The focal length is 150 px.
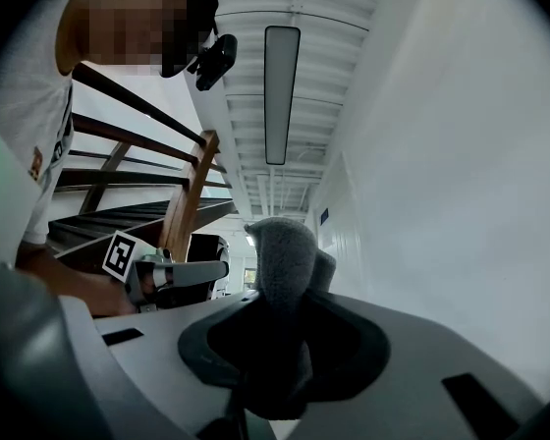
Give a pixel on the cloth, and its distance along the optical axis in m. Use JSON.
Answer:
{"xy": [285, 258], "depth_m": 0.096}

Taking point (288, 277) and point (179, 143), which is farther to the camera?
point (179, 143)

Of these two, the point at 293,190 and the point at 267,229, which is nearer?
the point at 267,229

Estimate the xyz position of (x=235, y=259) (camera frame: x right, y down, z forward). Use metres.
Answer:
(-1.433, 1.429, 5.175)

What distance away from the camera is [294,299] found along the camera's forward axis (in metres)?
0.092

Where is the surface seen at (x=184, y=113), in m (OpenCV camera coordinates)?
(-1.180, -1.347, 1.487)

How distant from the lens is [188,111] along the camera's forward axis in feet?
4.818

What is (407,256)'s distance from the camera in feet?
1.611

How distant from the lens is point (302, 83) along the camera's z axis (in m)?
1.027

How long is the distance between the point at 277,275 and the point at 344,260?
122.1 centimetres

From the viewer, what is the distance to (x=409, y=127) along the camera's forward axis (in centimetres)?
44.7

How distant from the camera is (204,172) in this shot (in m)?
1.188

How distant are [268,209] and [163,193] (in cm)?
239.8

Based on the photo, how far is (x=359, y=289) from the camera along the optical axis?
84.6 centimetres

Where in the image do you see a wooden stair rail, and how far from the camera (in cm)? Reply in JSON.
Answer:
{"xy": [189, 195], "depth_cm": 99.5}

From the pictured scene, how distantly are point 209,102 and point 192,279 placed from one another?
1.447m

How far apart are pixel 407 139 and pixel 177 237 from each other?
137.8 centimetres

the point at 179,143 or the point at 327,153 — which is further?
the point at 179,143

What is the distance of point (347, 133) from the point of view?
1088mm
